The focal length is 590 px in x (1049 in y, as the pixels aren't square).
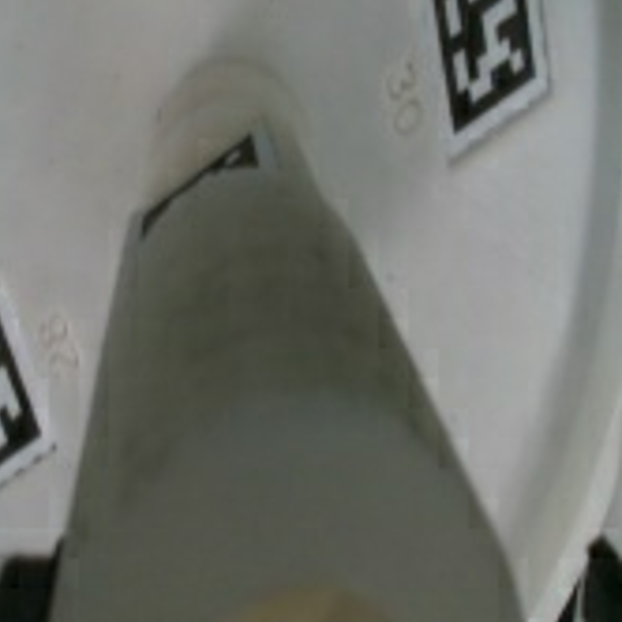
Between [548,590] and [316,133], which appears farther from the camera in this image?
[548,590]

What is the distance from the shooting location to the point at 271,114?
0.123 meters

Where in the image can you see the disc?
[95,58]

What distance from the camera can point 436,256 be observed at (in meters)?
0.143

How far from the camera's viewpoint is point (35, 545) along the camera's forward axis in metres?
0.145

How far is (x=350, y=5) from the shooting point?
0.128 meters

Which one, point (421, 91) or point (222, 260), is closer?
point (222, 260)

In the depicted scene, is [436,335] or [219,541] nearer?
[219,541]

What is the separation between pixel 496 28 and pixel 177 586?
0.369 feet

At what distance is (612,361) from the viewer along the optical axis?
150mm

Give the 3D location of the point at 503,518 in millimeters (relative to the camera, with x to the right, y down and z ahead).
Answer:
(52, 31, 162)

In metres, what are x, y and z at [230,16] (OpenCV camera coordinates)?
(-0.017, -0.035, 0.125)

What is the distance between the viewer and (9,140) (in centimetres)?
12.3

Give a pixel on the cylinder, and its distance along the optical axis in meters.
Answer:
(264, 395), 0.045 meters

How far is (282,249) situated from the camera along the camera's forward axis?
0.063 m

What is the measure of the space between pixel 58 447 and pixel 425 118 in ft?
0.316

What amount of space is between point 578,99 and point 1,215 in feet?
0.428

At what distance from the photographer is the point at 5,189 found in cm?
12.5
